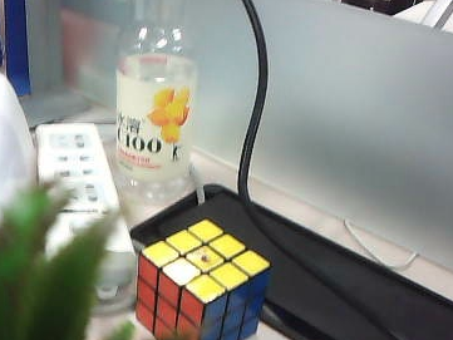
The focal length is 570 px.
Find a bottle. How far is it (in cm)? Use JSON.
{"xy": [157, 69], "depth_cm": 41.9}
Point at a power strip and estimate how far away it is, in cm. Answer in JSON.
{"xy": [73, 162], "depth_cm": 45.3}
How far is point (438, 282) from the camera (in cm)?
42.5
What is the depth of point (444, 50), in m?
0.387
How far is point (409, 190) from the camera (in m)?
0.444
